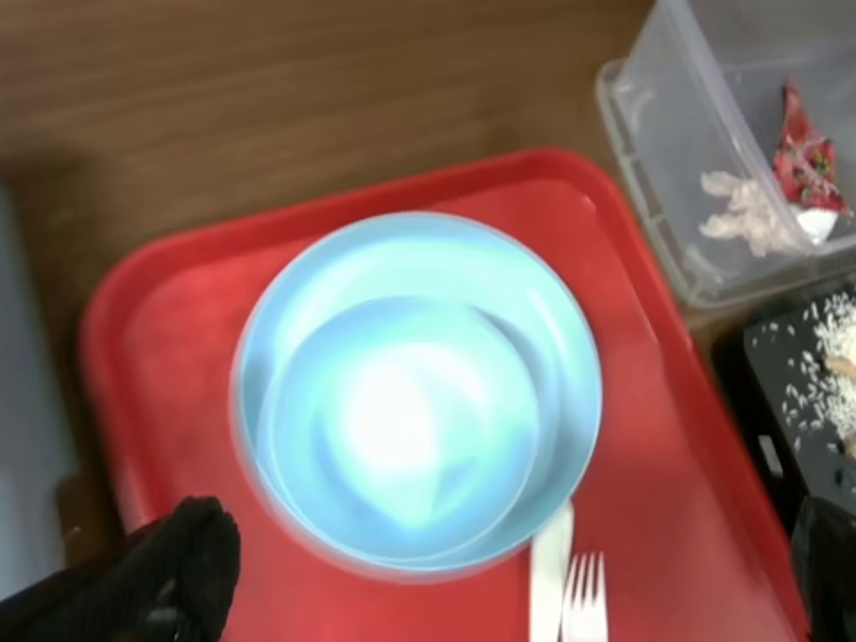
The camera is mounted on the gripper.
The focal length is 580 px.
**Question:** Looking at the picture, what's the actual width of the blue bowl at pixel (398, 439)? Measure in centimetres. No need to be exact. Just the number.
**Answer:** 14

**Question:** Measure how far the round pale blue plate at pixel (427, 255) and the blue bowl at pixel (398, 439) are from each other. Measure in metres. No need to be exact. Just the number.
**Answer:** 0.10

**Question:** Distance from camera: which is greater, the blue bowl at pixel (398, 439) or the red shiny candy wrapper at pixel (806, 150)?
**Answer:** red shiny candy wrapper

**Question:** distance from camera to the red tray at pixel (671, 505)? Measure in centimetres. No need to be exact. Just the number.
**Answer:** 33

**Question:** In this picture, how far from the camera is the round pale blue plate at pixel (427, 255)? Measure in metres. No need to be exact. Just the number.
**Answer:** 0.32

